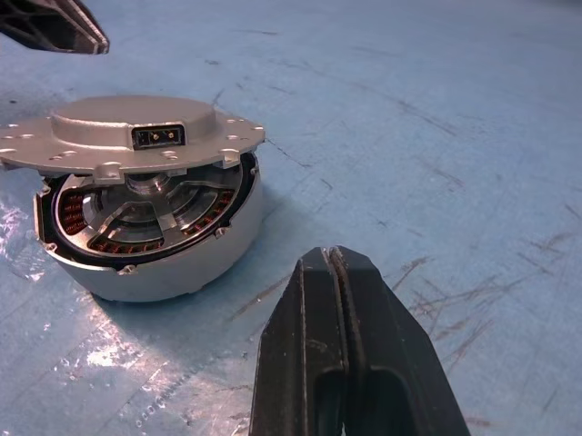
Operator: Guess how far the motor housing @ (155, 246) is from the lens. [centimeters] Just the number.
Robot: 13.7
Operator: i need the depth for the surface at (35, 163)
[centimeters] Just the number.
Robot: 10.4
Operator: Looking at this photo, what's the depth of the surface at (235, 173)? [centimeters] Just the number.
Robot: 15.6
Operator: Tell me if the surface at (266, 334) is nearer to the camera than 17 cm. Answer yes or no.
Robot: Yes
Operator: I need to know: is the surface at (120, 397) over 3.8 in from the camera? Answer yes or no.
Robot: Yes
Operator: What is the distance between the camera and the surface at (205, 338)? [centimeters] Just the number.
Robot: 14.5
